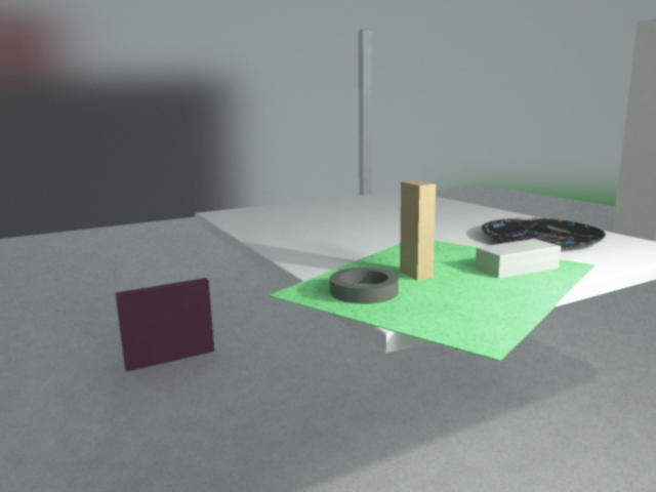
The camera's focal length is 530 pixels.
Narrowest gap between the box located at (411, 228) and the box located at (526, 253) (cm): 9.3
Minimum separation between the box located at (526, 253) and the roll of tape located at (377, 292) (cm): 17.3
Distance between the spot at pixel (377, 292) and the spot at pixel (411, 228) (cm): 15.2
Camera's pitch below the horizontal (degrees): 15
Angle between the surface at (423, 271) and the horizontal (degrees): 90
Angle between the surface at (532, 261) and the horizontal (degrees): 90
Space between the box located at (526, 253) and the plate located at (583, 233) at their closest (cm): 4.9
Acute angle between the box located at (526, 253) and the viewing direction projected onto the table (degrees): 67
